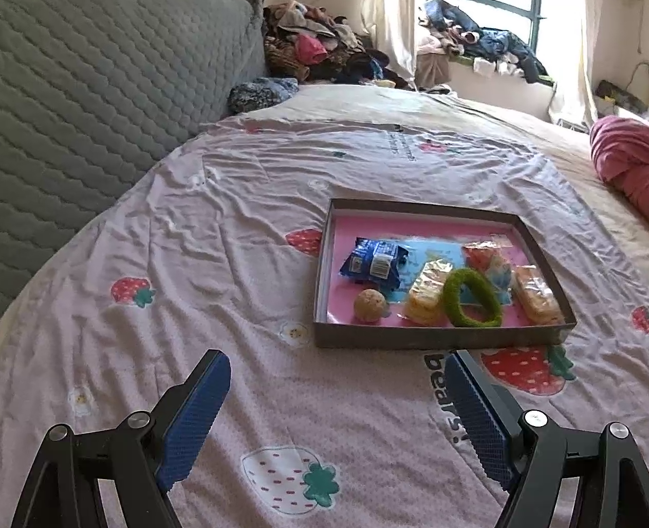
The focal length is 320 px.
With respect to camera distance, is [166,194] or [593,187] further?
[593,187]

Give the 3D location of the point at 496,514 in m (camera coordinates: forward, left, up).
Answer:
(0.161, -0.130, -0.194)

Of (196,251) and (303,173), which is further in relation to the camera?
(303,173)

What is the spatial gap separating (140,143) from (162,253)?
1.436ft

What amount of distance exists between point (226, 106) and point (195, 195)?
0.724m

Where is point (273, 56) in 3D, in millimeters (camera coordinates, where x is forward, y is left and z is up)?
(1433, 287, 1110)

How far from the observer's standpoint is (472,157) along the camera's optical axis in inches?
26.57

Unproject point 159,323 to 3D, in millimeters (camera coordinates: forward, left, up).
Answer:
(312, 182, -65)

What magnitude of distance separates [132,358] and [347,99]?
1225 mm

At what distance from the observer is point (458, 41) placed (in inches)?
82.20

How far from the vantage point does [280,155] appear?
64.1cm

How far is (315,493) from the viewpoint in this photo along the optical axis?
195 mm

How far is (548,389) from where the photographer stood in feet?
0.818

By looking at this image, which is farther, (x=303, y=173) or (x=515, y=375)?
(x=303, y=173)

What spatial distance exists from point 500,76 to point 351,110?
2131 mm

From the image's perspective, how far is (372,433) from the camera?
0.236 meters

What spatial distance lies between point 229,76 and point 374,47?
149.9 centimetres

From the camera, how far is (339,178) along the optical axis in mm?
552

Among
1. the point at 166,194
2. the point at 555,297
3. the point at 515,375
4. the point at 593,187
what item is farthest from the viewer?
the point at 593,187

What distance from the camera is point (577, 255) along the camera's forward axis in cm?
40.9

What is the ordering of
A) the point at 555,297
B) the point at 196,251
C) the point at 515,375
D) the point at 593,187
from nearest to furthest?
the point at 515,375 → the point at 555,297 → the point at 196,251 → the point at 593,187

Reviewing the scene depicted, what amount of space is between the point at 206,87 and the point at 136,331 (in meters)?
0.938

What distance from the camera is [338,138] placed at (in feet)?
2.362
